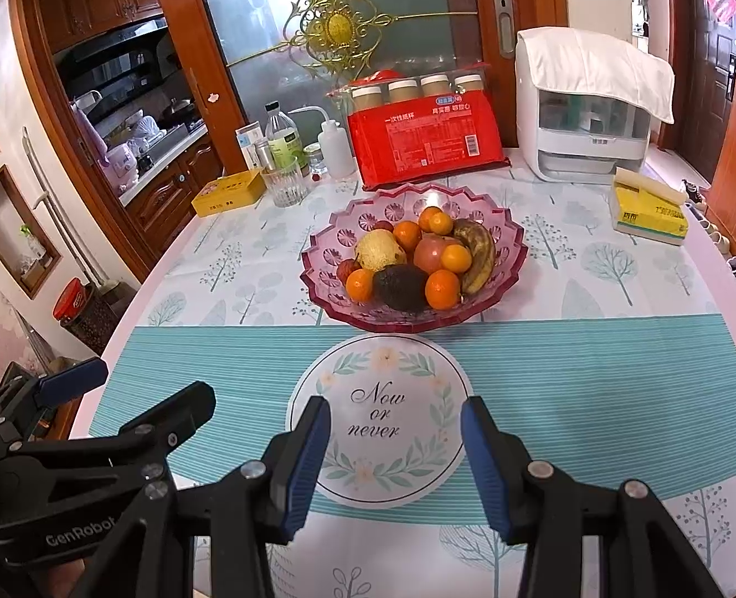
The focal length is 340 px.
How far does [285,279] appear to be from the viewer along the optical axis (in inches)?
20.16

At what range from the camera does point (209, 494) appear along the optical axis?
7.0 cm

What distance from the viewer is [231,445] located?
343 millimetres

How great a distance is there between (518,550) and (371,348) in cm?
27.1

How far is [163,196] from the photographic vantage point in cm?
141.9

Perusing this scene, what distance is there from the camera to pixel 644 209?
38.1 centimetres

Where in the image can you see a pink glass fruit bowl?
(333, 251)

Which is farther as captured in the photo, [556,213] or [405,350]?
[556,213]

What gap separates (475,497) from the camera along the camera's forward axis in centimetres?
25.5

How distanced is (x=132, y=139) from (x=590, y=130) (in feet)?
6.10

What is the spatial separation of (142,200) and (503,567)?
1.74 m

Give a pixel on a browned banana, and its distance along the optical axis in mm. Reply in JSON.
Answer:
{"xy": [477, 251], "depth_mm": 379}

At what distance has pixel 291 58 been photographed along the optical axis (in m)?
0.64

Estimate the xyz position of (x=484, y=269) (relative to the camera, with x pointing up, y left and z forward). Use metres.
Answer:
(0.034, -0.130, 0.365)

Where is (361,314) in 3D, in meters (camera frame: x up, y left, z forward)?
(-0.018, 0.007, 0.377)

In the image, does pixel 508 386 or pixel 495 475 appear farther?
pixel 508 386

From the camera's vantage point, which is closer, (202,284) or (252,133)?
(202,284)

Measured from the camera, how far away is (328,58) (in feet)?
2.04

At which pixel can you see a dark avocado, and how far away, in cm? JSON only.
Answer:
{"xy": [401, 285], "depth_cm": 36.4}

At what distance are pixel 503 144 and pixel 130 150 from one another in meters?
1.63
